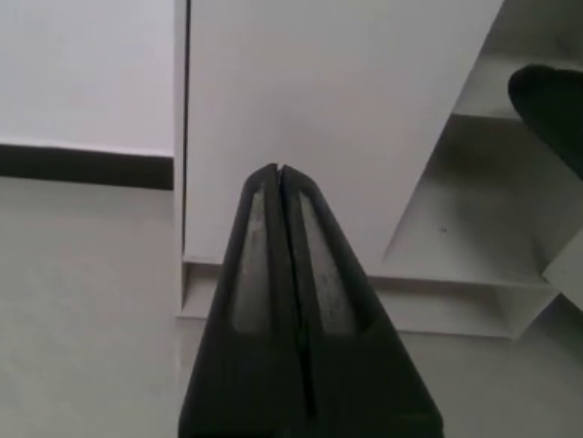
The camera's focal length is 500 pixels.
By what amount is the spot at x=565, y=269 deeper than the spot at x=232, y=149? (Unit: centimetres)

19.9 centimeters

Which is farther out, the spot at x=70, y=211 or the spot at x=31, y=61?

The spot at x=70, y=211

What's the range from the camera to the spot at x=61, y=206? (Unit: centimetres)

85.5 centimeters

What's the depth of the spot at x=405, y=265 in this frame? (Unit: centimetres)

78.1 centimeters

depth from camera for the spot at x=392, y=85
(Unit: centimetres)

52.2 centimeters

